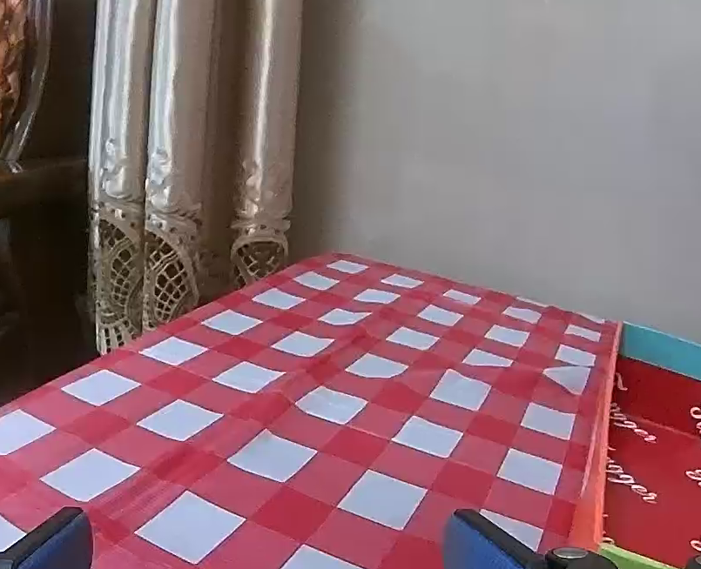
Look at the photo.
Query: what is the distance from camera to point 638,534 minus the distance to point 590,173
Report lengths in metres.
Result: Roughly -0.333 m.
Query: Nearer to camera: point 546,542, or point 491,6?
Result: Pretty sure it's point 546,542.
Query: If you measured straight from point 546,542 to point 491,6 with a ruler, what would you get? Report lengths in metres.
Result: Estimated: 0.525 m.
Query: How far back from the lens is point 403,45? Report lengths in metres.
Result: About 0.653 m.
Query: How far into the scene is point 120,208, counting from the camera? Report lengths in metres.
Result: About 0.625 m from the camera.
